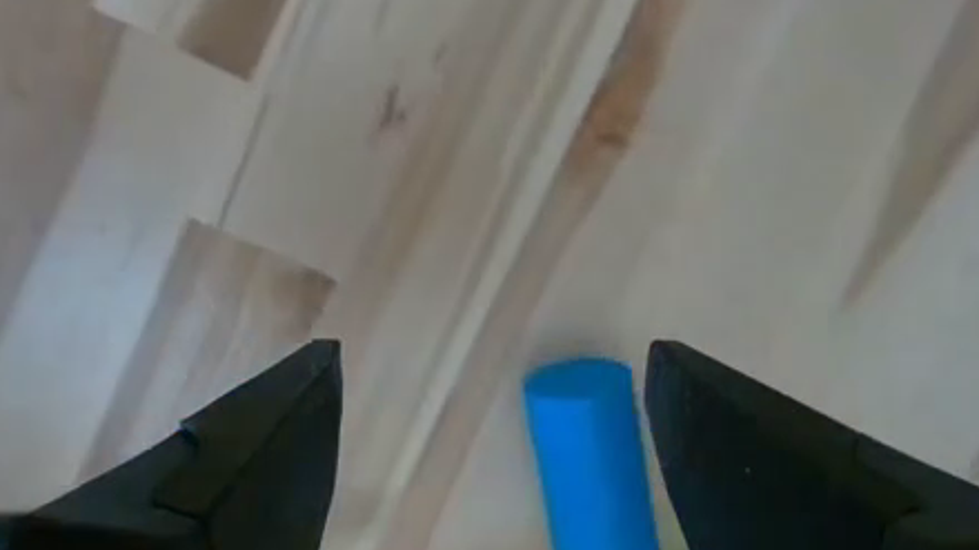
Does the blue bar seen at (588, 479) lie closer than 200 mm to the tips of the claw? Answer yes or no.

Yes

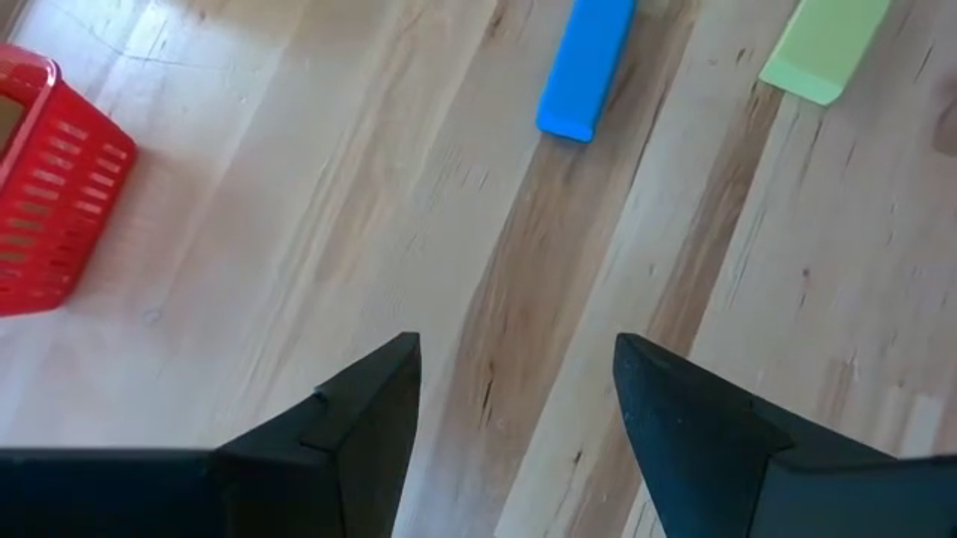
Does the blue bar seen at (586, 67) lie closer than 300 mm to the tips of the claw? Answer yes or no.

Yes

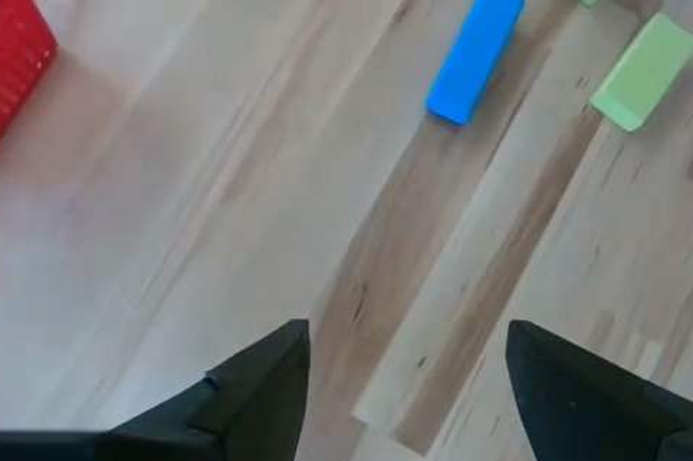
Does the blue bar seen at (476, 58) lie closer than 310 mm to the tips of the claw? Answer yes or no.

Yes

